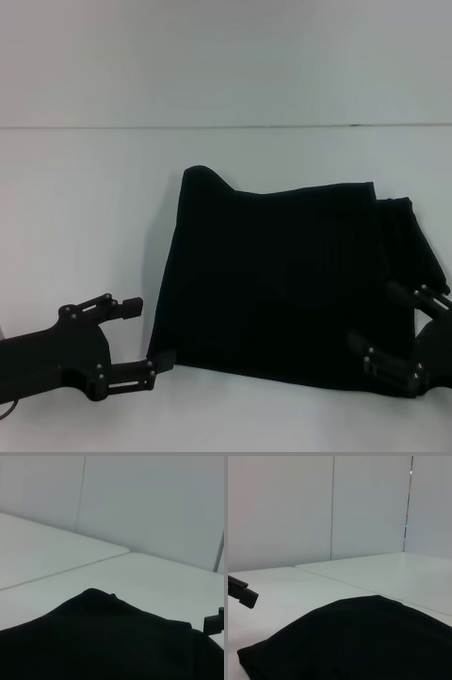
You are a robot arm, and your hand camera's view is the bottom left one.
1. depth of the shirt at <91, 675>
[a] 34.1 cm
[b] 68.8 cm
a
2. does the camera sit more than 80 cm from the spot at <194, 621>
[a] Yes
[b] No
b
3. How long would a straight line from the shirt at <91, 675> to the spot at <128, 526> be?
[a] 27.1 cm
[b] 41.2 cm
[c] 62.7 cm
c
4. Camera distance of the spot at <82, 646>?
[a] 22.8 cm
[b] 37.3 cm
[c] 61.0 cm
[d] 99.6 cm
b
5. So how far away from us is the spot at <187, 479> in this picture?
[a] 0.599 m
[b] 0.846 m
b
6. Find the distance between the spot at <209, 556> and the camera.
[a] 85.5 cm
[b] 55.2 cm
a
